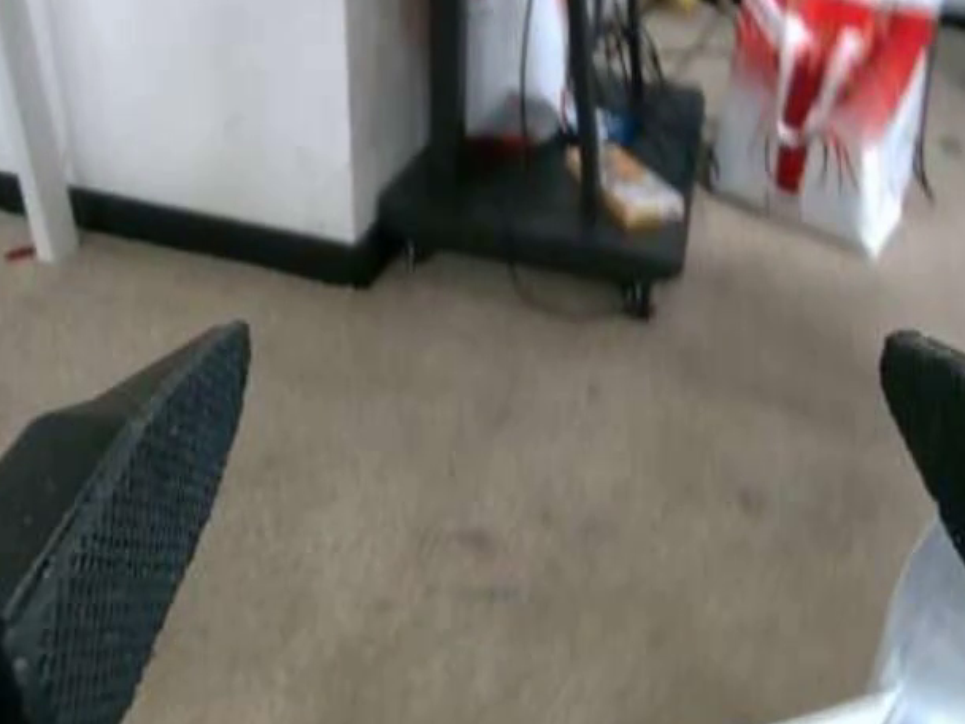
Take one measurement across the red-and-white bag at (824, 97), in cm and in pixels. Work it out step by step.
True span: about 28.8 cm
Edge pixels: (731, 80), (921, 116)
Apparent span = sqrt((921 - 731)^2 + (116 - 80)^2) = 193 px
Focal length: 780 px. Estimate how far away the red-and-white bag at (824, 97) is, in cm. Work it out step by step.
Depth = focal length * true span / apparent span = 780 * 28.8 / 193 = 116.4 cm
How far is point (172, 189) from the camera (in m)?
1.079
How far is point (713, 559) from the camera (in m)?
0.704
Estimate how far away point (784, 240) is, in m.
1.226
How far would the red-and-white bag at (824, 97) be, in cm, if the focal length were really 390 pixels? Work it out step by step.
Depth = focal length * true span / apparent span = 390 * 28.8 / 193 = 58.2 cm
